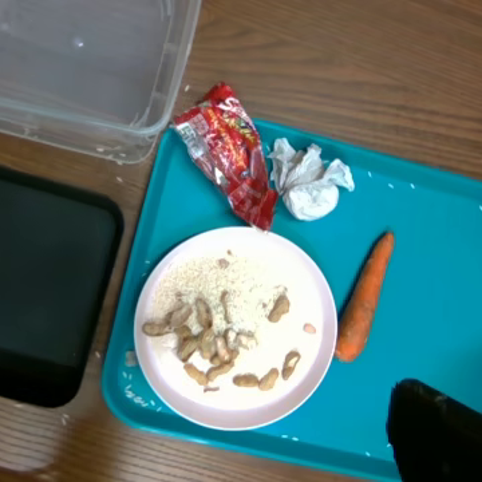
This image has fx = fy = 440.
Measured directly from the gripper's fingertips, is the teal tray @ [471, 228] more than 100 centimeters away?
1) Yes
2) No
2) No
Determine if the carrot sits right or left of the plate @ [230, 409] in the picture.
1) right
2) left
1) right
Which side is the carrot on compared to the red wrapper in the image, right or left?
1) right
2) left
1) right
If you start at the tissue and move toward the plate @ [230, 409] in the picture, do you go down or up?
1) up
2) down
2) down
The carrot won't move. To reach it, does the red wrapper go up or down in the image?
1) down
2) up
1) down
In this photo, with respect to the teal tray @ [471, 228], does the tissue appear left or right?
1) left
2) right
1) left
